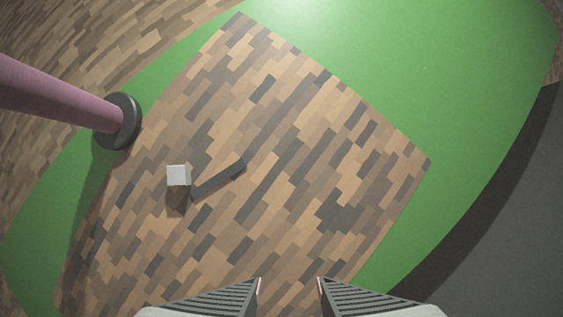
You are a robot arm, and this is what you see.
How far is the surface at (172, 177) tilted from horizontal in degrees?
0
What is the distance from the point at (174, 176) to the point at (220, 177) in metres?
0.062
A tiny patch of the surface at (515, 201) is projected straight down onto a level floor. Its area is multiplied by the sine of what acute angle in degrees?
0
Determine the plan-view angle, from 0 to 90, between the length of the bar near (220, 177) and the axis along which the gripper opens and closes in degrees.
32
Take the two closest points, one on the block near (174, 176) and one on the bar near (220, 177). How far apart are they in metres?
0.008
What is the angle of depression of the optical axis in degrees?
85
